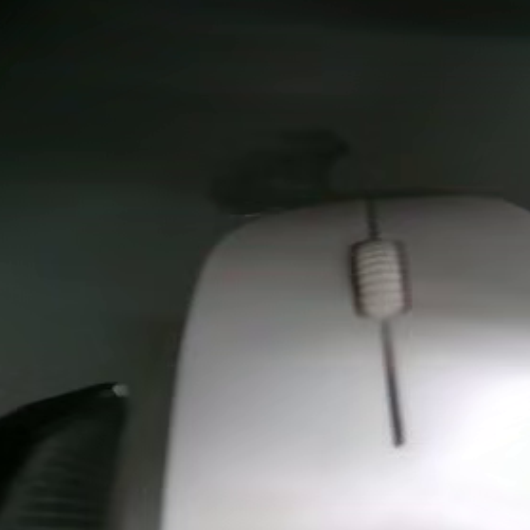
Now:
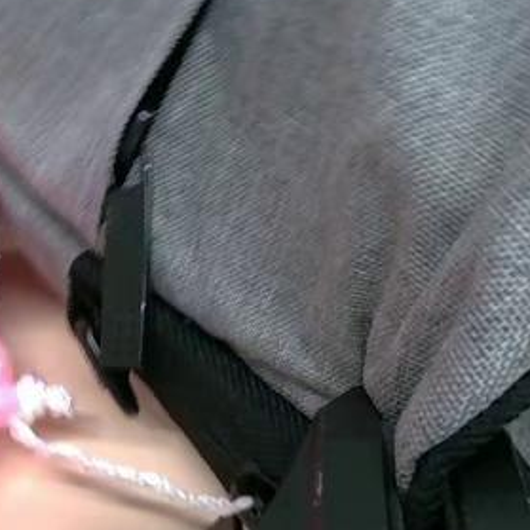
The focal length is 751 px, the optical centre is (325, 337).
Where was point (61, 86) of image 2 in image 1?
out of view
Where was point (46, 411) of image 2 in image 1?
out of view
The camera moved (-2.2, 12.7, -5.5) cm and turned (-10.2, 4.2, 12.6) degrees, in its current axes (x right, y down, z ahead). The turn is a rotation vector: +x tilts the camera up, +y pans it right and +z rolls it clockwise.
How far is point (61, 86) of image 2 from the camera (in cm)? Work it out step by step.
In image 1: out of view, so can't triangulate
Depth ~ 13.2 cm
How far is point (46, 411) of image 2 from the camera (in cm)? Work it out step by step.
In image 1: out of view, so can't triangulate
Depth ~ 14.1 cm
